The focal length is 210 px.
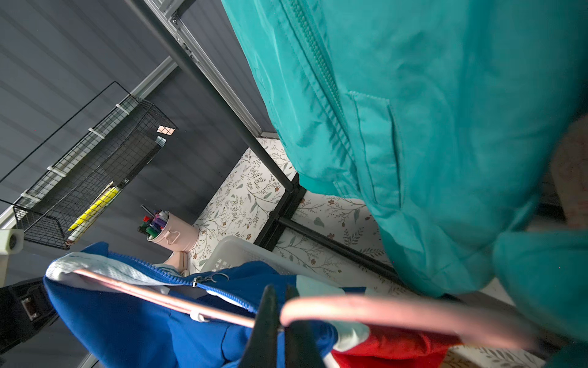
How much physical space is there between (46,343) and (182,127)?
0.690 meters

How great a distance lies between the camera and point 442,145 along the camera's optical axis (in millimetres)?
98

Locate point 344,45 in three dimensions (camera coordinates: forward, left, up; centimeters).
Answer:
(9.7, -2.8, 5.9)

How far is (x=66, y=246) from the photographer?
0.455m

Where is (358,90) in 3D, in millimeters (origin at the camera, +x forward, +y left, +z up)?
(111, -40, 46)

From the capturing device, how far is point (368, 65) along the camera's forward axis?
3.76 inches

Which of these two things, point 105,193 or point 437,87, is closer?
point 437,87

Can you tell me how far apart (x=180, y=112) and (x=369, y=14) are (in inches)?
29.45

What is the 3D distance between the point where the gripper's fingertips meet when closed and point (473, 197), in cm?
10.5

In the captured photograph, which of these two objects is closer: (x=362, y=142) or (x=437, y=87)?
(x=437, y=87)

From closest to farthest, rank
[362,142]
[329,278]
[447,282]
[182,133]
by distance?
[362,142] → [447,282] → [329,278] → [182,133]

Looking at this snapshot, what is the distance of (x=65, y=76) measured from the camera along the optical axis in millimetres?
507

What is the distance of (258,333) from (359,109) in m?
0.113

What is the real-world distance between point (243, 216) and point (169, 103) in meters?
0.420

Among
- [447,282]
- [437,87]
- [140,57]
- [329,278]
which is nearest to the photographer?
[437,87]

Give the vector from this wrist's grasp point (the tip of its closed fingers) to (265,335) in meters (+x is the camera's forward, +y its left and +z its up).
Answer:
(-0.029, 0.007, 0.005)

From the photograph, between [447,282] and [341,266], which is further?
[341,266]

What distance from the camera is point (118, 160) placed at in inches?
20.40

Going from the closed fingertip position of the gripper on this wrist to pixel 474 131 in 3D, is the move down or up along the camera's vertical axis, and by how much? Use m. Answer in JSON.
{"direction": "up", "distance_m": 0.068}

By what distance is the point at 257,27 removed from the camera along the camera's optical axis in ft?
0.638

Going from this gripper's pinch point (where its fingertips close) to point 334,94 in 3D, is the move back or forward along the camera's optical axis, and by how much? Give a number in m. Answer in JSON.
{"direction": "forward", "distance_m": 0.088}

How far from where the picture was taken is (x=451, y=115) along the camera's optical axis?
8.3cm

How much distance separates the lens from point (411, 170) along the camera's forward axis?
129mm

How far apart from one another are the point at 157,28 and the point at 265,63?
191mm

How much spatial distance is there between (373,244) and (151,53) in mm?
763

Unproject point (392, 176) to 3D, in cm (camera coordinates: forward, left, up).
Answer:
(14.6, -7.6, 0.3)

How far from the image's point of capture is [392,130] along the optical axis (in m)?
0.117
